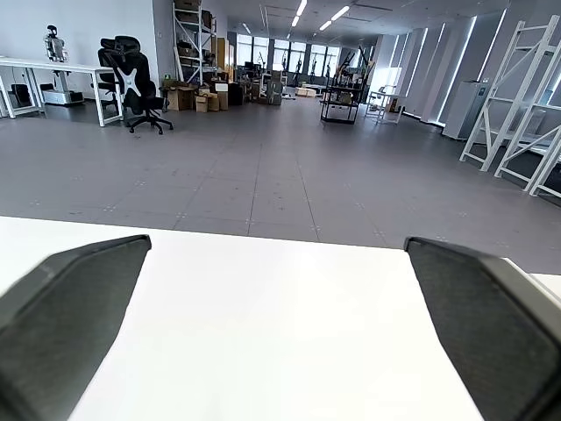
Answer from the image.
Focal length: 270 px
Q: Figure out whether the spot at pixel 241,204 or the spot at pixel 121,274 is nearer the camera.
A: It's the spot at pixel 121,274.
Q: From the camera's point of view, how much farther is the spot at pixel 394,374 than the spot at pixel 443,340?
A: by 19.0 cm
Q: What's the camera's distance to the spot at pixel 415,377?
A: Roughly 26.8 cm.
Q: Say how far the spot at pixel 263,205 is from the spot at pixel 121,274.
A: Looks like 196.7 cm.
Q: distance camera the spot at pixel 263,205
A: Its depth is about 204.0 cm.
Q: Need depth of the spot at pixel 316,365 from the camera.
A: Its depth is about 26.7 cm.
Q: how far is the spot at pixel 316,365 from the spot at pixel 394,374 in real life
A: Somewhere around 7.9 cm.
